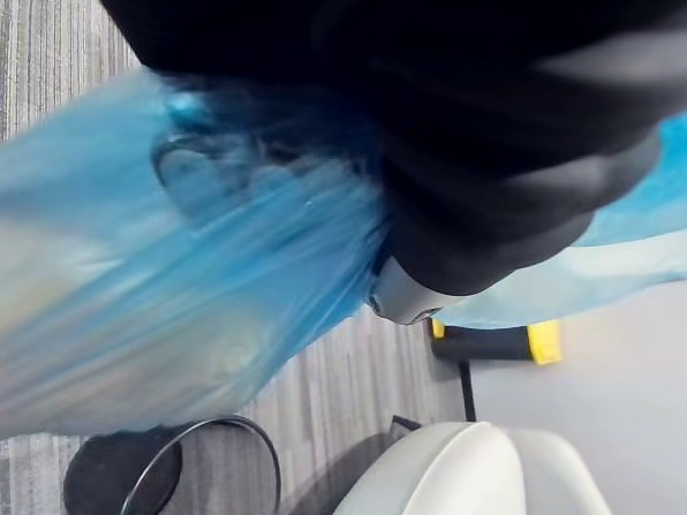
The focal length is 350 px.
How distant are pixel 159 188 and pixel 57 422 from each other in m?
0.073

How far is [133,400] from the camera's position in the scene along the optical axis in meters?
0.099

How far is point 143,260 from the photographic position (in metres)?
0.085

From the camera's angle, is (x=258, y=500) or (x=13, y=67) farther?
(x=258, y=500)

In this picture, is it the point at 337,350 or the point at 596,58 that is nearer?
the point at 596,58

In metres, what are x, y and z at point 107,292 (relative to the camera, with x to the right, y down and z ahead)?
(-0.056, 0.008, 0.086)

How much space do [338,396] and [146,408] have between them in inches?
37.75

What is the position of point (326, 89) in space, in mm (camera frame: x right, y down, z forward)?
(-3, -34, 71)

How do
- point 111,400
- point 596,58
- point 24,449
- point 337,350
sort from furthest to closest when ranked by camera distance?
point 337,350 > point 24,449 > point 111,400 > point 596,58

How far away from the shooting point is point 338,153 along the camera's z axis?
7.9 centimetres

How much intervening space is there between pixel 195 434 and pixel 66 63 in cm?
70.9

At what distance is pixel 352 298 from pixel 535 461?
1.169 metres

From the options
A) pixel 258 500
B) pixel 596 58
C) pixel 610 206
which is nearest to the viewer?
pixel 596 58

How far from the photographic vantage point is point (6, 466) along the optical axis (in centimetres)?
49.3

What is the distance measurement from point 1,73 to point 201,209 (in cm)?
73.7

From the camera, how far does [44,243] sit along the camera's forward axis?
8.4 cm

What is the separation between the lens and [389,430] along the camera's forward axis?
1144 mm

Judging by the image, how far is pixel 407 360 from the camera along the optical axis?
1.306 m

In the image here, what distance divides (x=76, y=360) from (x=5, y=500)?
63.8 cm

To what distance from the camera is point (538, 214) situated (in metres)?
0.063

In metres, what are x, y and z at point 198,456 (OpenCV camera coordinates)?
(-0.282, 0.390, 0.695)

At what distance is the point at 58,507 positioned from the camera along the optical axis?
524mm

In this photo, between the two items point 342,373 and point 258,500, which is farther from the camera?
point 342,373
